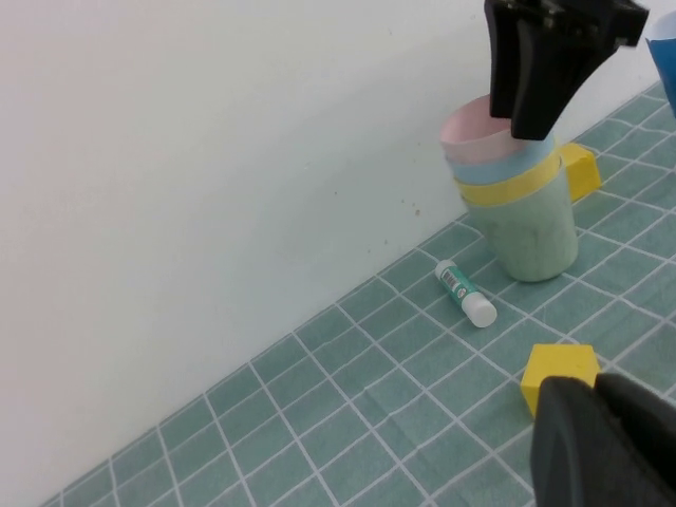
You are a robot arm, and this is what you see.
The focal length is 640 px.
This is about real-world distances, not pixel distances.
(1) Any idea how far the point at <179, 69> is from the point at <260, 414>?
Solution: 11.4 inches
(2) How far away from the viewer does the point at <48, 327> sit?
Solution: 20.8 inches
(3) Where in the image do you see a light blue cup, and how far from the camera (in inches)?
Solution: <503, 167>, 18.0 inches
